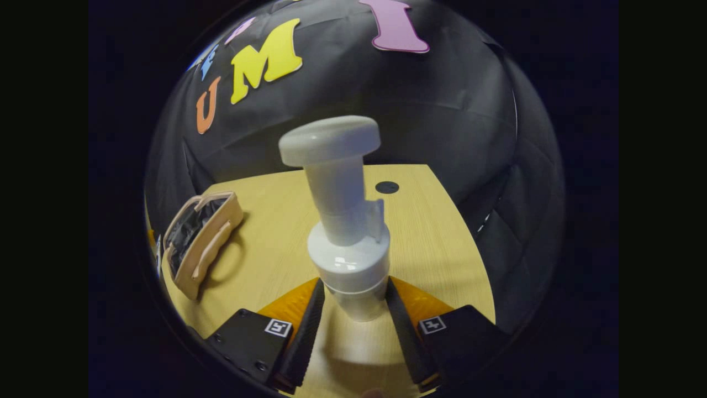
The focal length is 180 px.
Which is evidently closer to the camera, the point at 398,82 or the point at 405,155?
the point at 398,82

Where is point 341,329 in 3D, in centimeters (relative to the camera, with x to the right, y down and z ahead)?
(-1.3, 16.1, 18.4)

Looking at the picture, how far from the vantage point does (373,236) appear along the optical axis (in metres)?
0.093

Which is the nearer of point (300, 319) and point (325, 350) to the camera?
point (300, 319)

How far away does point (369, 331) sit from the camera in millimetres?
176

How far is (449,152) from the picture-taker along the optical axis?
52.5cm

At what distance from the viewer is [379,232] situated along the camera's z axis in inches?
3.60

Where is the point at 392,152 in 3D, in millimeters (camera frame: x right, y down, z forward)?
(138, -240, 562)

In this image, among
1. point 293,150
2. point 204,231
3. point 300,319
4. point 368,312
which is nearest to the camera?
point 293,150

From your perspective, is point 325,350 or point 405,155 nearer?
point 325,350

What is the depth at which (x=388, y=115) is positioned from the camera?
0.476m

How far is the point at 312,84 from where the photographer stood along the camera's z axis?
1.374 ft

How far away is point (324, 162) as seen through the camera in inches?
2.37

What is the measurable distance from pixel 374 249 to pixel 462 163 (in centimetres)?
63.7

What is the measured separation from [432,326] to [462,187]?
69.8cm

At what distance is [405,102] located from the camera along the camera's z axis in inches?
17.12

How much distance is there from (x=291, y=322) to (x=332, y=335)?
0.140 metres

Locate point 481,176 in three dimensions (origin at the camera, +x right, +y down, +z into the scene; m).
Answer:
(0.507, -0.176, 0.561)

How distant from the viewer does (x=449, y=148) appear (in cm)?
51.5

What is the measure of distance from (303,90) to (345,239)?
0.600 meters

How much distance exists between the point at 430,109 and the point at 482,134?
21.8cm

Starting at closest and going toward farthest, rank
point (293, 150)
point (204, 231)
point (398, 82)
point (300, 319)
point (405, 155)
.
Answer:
point (293, 150), point (300, 319), point (204, 231), point (398, 82), point (405, 155)

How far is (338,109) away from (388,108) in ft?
0.512
